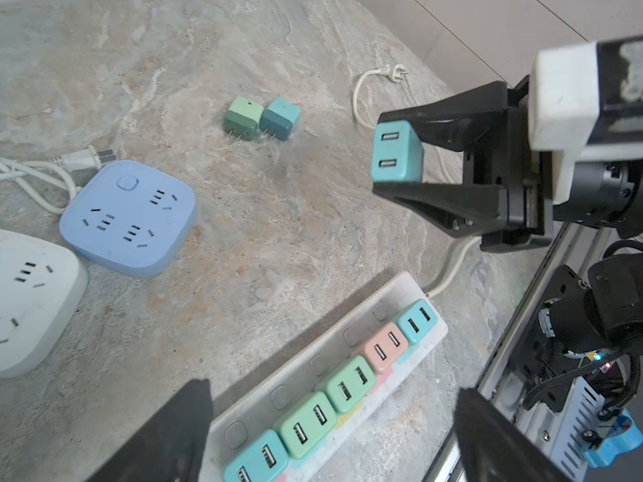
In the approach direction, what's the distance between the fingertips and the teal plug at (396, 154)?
Around 14.8 cm to go.
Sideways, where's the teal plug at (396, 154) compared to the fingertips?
That's 4.5 cm right.
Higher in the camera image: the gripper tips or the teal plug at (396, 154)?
The teal plug at (396, 154) is higher in the camera image.
